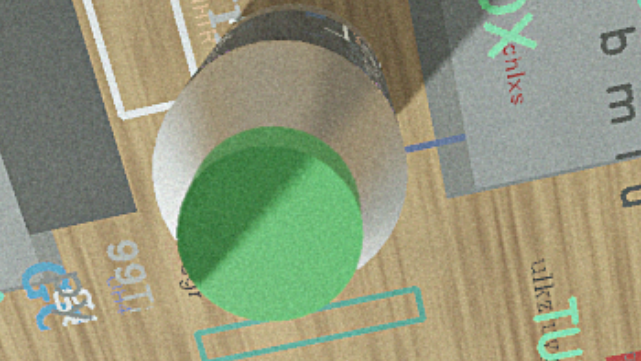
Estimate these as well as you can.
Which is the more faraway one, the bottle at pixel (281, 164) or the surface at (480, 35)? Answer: The surface at (480, 35), by depth.
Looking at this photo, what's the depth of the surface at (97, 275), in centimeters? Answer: Maybe 26.8 centimeters.
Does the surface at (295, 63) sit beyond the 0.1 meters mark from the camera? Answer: Yes
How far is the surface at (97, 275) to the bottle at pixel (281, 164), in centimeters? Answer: 14.0 centimeters
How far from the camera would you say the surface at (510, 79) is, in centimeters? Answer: The surface at (510, 79) sits about 25.0 centimeters away.
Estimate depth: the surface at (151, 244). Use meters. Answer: The camera is 0.265 meters from the surface at (151, 244).
